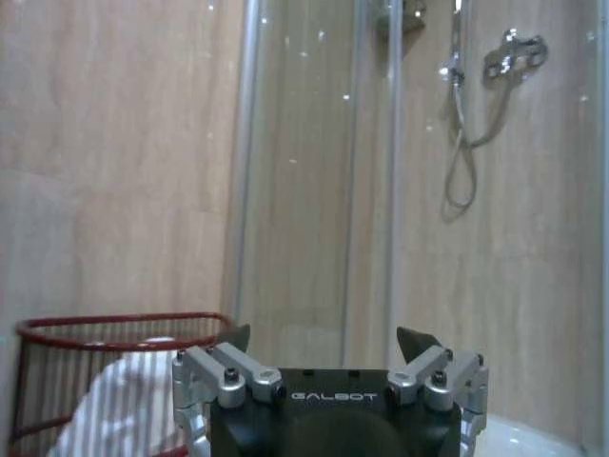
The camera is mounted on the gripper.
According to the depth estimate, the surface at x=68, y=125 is 24in from the camera.
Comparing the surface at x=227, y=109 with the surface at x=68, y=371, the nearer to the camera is the surface at x=68, y=371.
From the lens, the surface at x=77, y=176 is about 25in away.
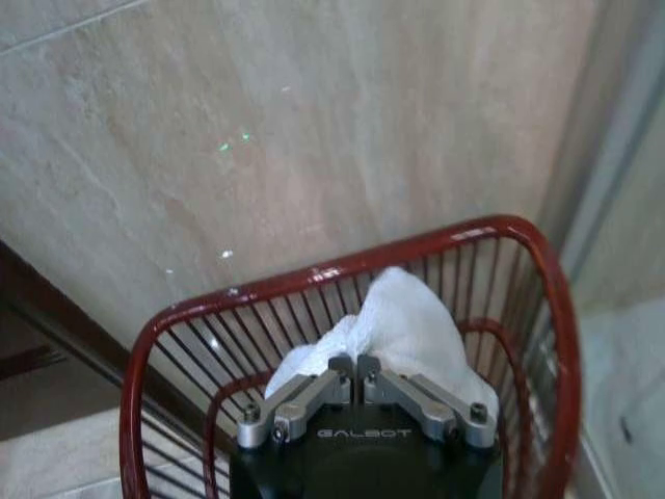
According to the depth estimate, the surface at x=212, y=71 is 9in from the camera.
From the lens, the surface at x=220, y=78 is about 9in away.
